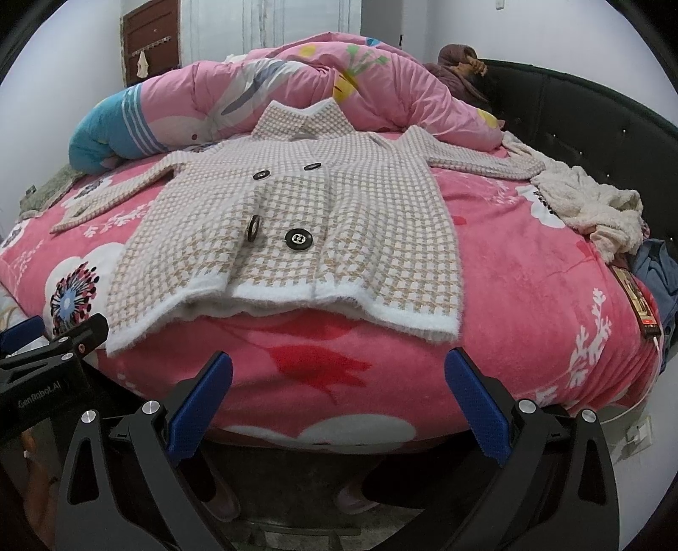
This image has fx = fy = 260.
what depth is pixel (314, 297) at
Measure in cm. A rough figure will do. 20 centimetres
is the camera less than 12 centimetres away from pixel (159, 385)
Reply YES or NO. NO
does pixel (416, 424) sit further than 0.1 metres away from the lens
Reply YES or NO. YES
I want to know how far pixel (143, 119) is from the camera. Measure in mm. 491 millimetres
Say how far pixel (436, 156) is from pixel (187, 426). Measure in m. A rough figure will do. 0.56 metres
